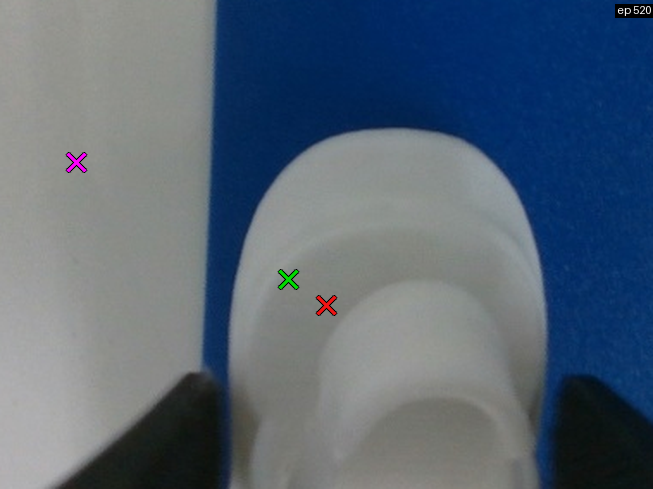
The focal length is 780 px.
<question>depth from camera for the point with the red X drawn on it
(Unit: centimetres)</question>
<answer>12</answer>
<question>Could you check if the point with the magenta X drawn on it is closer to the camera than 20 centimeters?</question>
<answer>yes</answer>
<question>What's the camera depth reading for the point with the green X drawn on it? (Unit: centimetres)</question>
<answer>12</answer>
